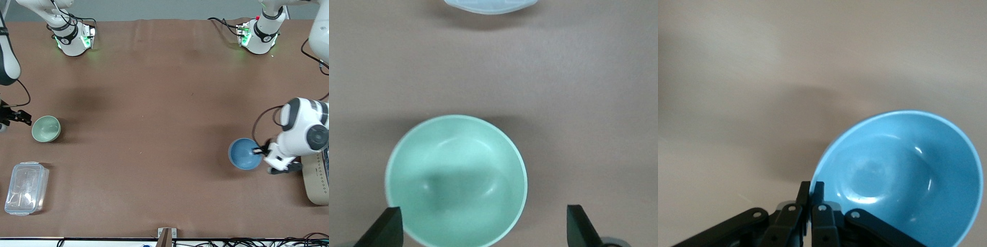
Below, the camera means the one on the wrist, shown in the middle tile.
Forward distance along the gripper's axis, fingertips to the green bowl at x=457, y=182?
about 5.2 in
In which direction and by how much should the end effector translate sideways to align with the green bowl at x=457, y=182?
left: 1.4 in
